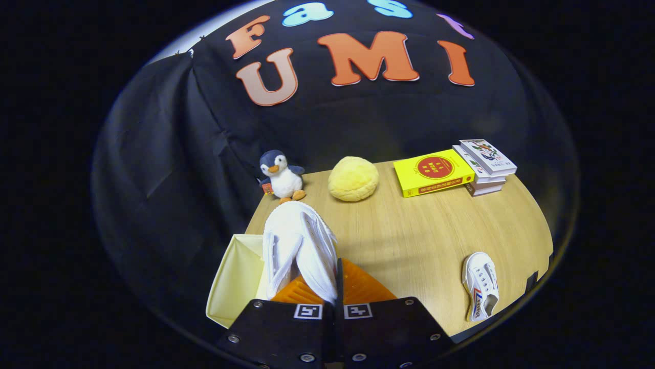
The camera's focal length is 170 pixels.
<question>How much is the distance from the wooden table at [409, 236] to the white shoe at [299, 246]? Round it.</question>
<answer>37cm</answer>
<question>I wonder if the point at [314, 290] is further away from the camera than the open cream storage box at [233, 279].</question>
<answer>no</answer>
<question>Depth to the round yellow plush at [353, 178], please. Round it.</question>
<answer>48cm</answer>
<question>depth check: the white shoe at [299, 246] beyond the plush penguin at [281, 177]?</question>
<answer>no</answer>
<question>Tell me the distance from the camera to the wooden table at [409, 236]. Round it.</question>
<answer>39cm</answer>
<question>Find the distance between the round yellow plush at [353, 178] and the yellow book at [432, 171]. Round it.</question>
<answer>27cm</answer>
